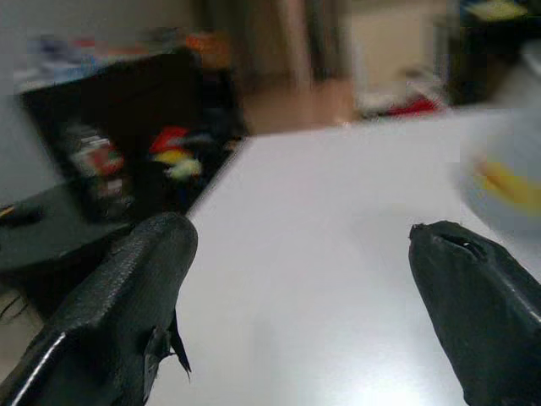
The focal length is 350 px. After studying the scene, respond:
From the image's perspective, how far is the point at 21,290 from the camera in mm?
933

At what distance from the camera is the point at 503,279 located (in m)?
0.065

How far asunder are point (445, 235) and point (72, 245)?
104.3 centimetres

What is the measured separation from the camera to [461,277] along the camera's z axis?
75 mm

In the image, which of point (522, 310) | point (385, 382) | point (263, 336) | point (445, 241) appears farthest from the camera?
point (263, 336)

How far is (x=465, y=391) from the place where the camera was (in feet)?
0.248

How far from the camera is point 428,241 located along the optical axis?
0.090m

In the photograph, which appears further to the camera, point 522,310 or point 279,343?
point 279,343

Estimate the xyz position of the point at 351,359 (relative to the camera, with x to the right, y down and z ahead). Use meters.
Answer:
(0.050, 0.101, 0.223)

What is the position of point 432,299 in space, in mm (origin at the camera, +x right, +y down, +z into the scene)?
(41, 24, 88)

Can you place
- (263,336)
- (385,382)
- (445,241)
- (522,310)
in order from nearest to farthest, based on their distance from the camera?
(522,310) → (445,241) → (385,382) → (263,336)

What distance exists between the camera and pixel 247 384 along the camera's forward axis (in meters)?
0.221

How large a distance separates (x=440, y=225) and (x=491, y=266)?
0.023m

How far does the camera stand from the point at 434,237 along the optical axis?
3.42 inches

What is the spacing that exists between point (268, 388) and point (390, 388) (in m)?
0.074

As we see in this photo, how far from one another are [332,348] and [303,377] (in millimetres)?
28

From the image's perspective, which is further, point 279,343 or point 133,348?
point 279,343

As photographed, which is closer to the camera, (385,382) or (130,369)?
(130,369)

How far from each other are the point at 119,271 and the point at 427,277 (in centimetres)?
7.5

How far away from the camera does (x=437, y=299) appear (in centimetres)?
8.5

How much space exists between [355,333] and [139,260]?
0.205 meters

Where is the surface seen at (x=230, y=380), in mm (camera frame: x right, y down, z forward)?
(-29, 115, 225)

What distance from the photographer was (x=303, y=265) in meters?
0.314
